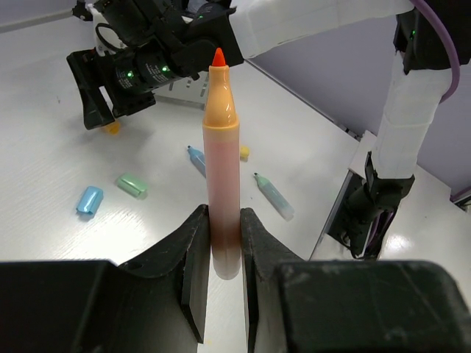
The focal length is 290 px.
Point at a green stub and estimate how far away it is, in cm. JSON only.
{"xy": [128, 183], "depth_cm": 43.0}
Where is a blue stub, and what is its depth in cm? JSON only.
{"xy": [92, 198], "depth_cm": 39.7}
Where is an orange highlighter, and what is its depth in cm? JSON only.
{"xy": [221, 120], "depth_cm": 10.4}
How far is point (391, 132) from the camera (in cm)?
40.6
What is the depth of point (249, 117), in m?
0.640
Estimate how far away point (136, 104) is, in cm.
43.0
